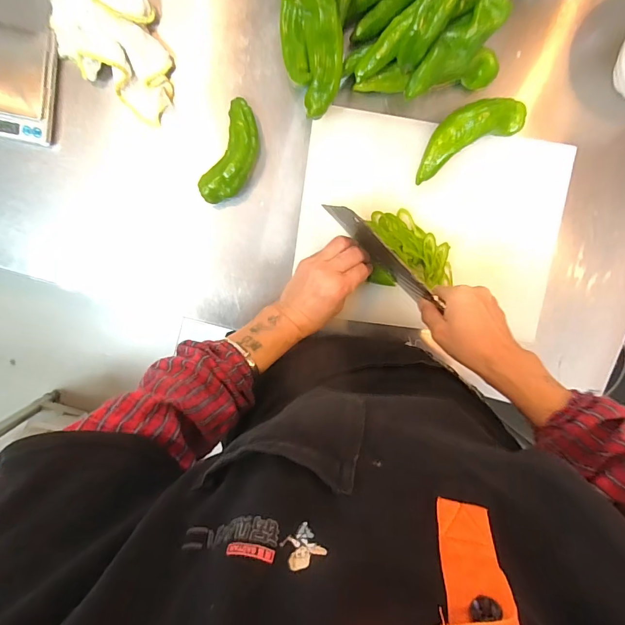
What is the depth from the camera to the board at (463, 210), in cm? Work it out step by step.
Opposite edges: (301, 205), (556, 246)
Real size parallel to the image plane ≈ 34.3 cm
Size in pixels = sqrt((556 - 301)^2 + (246 - 205)^2) = 258 px
Focal length ≈ 390 px
Depth = focal length * real size / size in pixels = 390 * 34.3 / 258 = 51.8 cm
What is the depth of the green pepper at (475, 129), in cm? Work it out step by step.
Opposite edges: (419, 165), (526, 108)
Real size parallel to the image plane ≈ 14.9 cm
Size in pixels = sqrt((526 - 419)^2 + (165 - 108)^2) = 121 px
Depth = focal length * real size / size in pixels = 390 * 14.9 / 121 = 48.0 cm
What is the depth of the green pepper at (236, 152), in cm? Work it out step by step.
Opposite edges: (250, 105), (209, 204)
Real size parallel to the image plane ≈ 13.1 cm
Size in pixels = sqrt((250 - 209)^2 + (204 - 105)^2) = 107 px
Depth = focal length * real size / size in pixels = 390 * 13.1 / 107 = 47.7 cm
